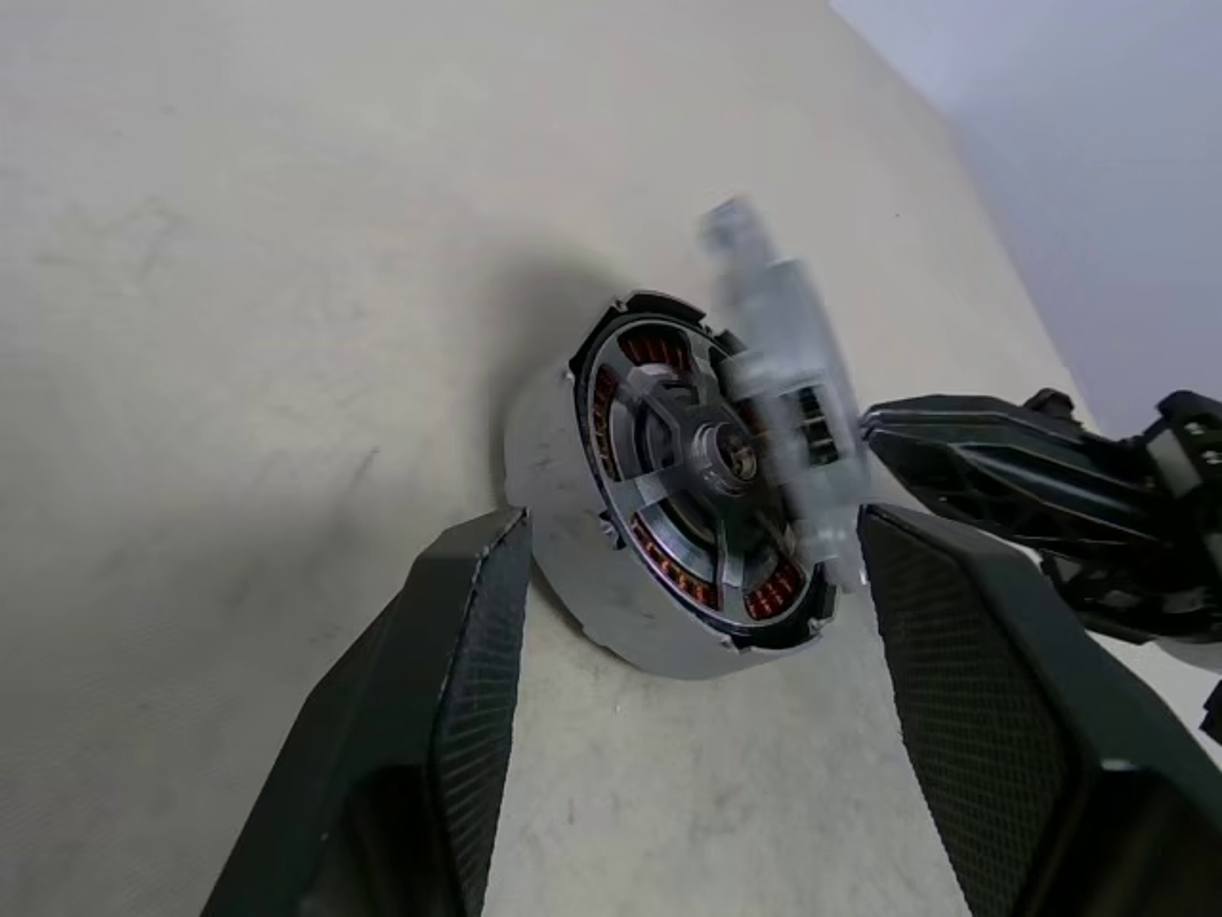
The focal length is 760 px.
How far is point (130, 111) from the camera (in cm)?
13.9
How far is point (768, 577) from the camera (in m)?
0.160
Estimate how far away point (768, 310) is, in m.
0.156
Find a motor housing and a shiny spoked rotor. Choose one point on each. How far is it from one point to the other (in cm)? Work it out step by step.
Motor housing: pixel (568, 558), depth ≈ 14.7 cm
Shiny spoked rotor: pixel (674, 512), depth ≈ 15.1 cm
Offset in the image plane ≈ 2.3 cm
Depth offset = 15.1 - 14.7 = 0.4 cm
Distance = √(offset in the image plane² + depth offset²) = √(2.3² + 0.4²) = 2.3 cm
